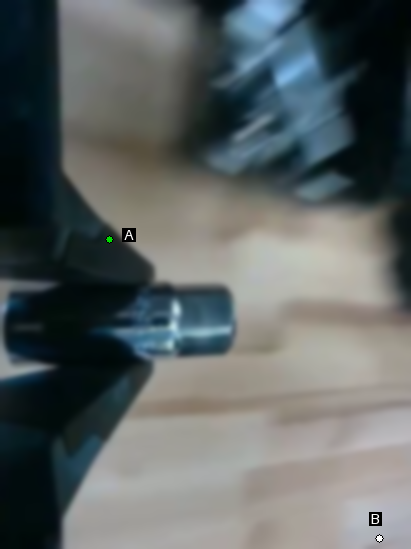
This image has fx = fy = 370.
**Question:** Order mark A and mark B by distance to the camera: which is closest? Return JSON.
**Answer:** {"value": "mark A"}

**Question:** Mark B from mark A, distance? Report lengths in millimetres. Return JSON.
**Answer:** {"value_mm": 412}

